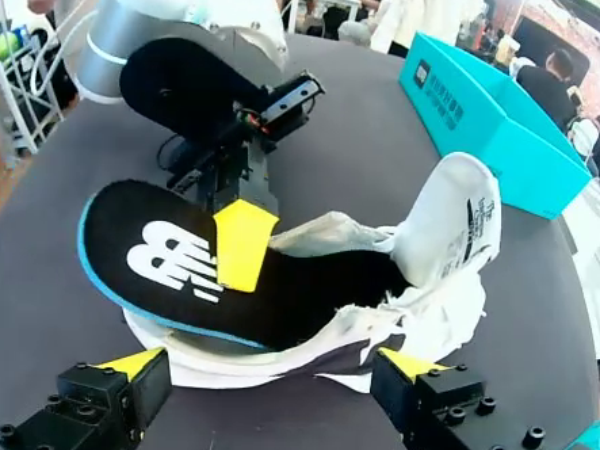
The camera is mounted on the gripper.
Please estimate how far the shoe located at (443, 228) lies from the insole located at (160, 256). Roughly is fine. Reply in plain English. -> The Euclidean distance from the shoe located at (443, 228) to the insole located at (160, 256) measures 0.14 meters.
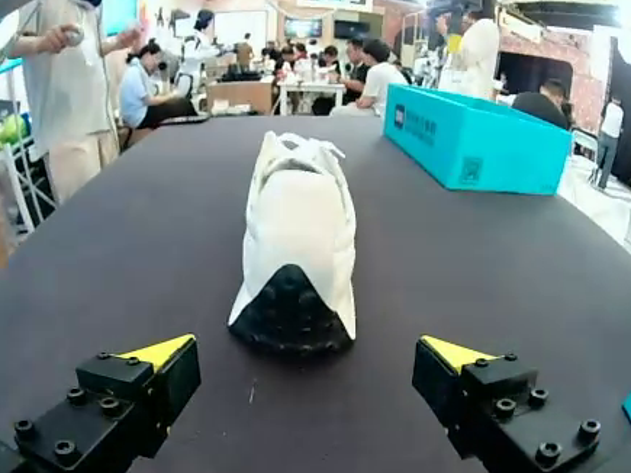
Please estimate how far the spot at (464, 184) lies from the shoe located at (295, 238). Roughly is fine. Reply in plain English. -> The Euclidean distance from the spot at (464, 184) to the shoe located at (295, 238) measures 0.41 meters.
